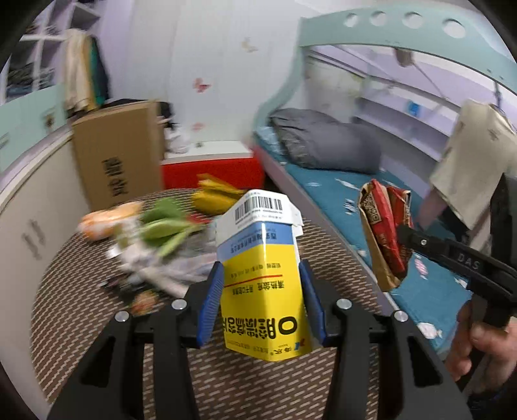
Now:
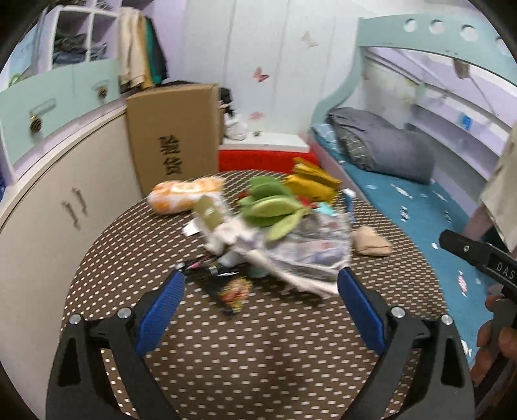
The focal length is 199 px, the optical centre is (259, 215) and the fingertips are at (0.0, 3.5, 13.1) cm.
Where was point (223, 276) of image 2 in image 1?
[131, 291]
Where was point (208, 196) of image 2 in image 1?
[118, 224]
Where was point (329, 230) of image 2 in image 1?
[214, 244]
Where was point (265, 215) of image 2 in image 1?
[156, 236]
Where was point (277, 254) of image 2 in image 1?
[170, 269]
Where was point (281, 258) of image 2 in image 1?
[170, 273]
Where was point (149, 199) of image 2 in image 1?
[79, 230]
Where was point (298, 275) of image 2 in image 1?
[184, 287]
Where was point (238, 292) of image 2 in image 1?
[141, 305]
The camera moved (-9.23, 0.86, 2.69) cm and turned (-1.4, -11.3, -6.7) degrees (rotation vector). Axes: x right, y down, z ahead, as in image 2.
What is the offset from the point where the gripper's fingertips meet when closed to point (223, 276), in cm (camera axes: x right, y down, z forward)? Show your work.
Same point in image 1: (131, 291)
Lens distortion: too large to triangulate
Estimated depth ≈ 20.8 cm
Right of the camera ≈ -4.0 cm
Down from the camera ≈ 6.6 cm
From the fingertips = (right, down, depth) − fingertips = (-4.0, 6.6, 20.8) − (0.0, 3.5, 13.1) = (-4.0, 3.1, 7.7) cm
Between the fingers? no
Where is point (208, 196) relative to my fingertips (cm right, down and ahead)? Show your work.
Same point in image 1: (118, 224)
Lens distortion: too large to triangulate
Estimated depth ≈ 25.7 cm
Right of the camera ≈ -6.8 cm
Down from the camera ≈ -2.5 cm
From the fingertips = (right, down, depth) − fingertips = (-6.8, -2.5, 25.7) − (0.0, 3.5, 13.1) = (-6.8, -6.0, 12.6) cm
Between the fingers? no
